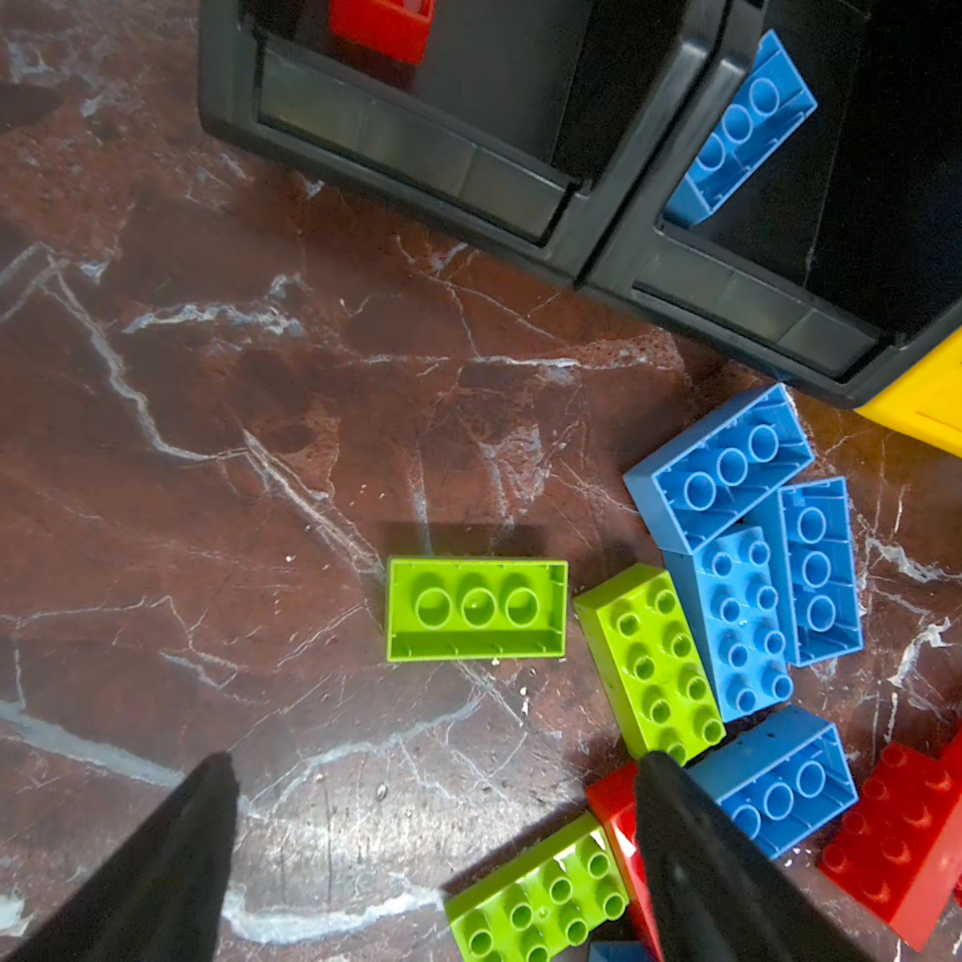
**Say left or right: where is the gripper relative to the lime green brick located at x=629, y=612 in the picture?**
left

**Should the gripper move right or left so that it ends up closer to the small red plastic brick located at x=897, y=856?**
right

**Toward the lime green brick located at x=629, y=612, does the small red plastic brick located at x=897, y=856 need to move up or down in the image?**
up

